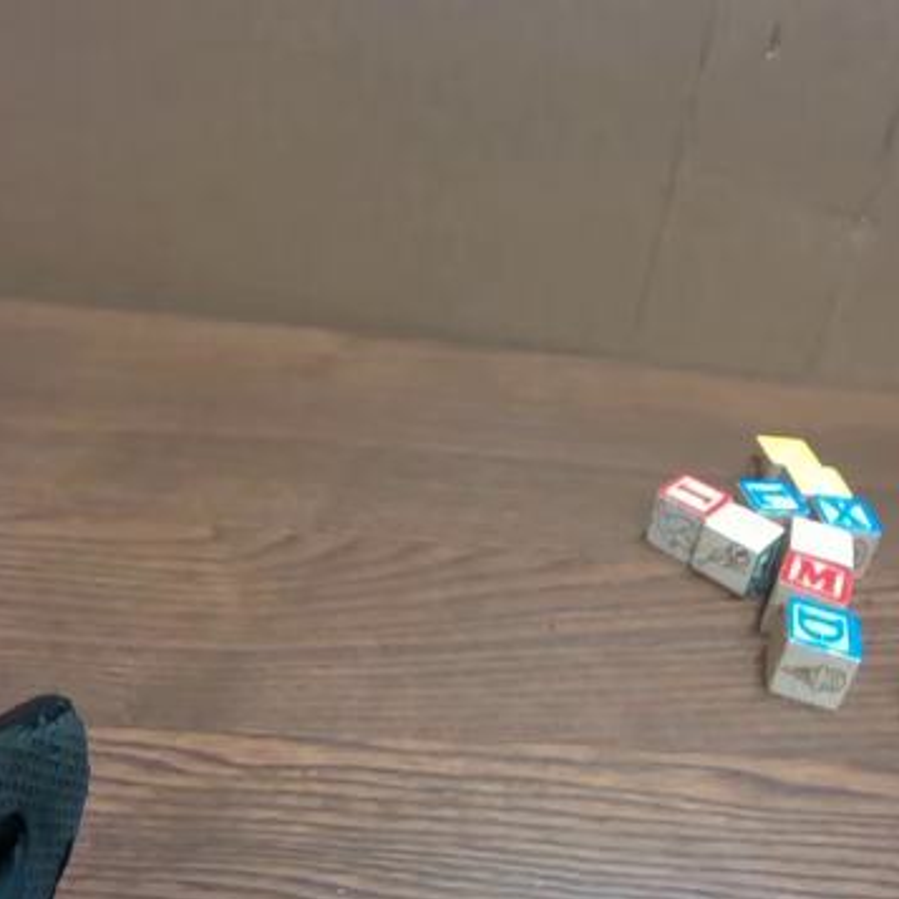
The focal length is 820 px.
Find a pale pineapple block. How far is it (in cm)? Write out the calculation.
Position in the image: (736, 550)
Edges: (700, 534), (773, 563)
Apparent size = √((773 − 700)² + (563 − 534)²) = 79 px
Actual size ≈ 3.6 cm
Depth = focal length × actual size ÷ apparent size = 820 × 3.6 ÷ 79 = 37.4 cm
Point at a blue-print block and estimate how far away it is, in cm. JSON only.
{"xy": [847, 514], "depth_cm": 41.6}
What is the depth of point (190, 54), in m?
0.525
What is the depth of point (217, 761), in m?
0.278
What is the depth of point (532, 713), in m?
0.315
